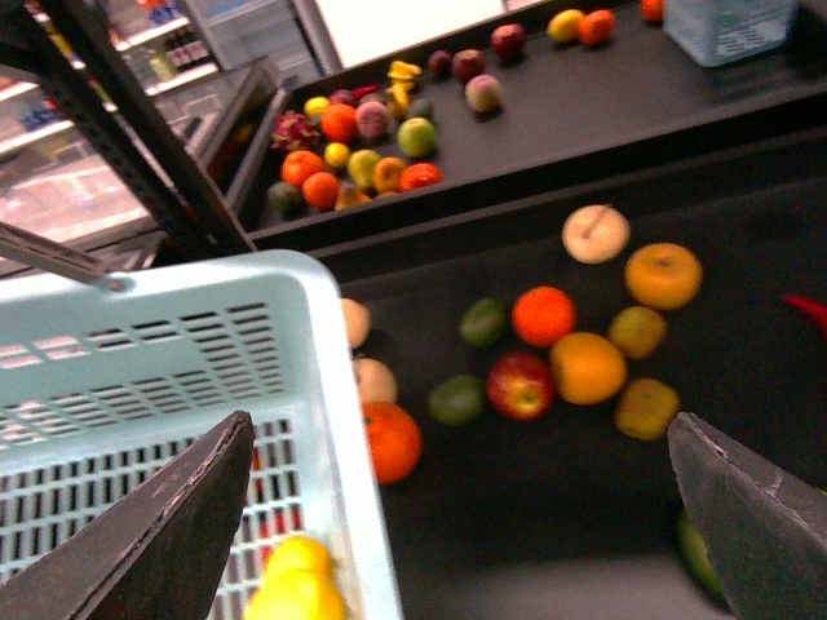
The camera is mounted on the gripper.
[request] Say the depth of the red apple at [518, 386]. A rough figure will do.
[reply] 61 cm
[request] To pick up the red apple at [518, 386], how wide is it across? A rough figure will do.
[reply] 8 cm
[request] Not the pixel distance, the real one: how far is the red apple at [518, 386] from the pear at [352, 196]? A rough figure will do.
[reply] 59 cm
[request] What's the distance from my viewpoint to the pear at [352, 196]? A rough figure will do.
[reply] 103 cm
